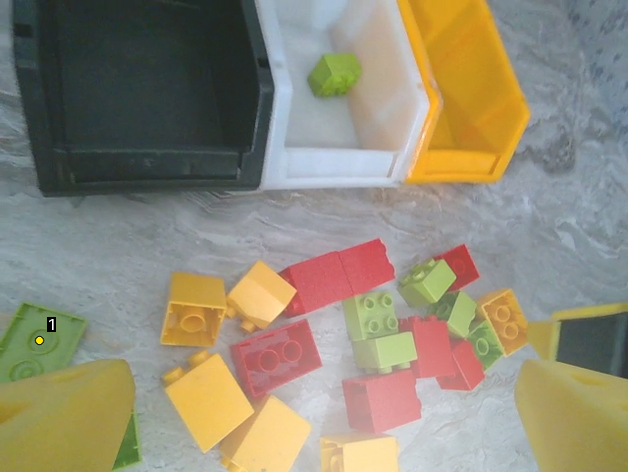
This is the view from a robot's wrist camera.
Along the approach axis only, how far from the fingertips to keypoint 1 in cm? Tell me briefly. Along the gripper's pointing direction, keypoint 1 lies ahead of the fingertips by 8.5 cm.
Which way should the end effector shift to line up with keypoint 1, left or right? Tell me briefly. Aligning the TCP with keypoint 1 requires a shift to the left.
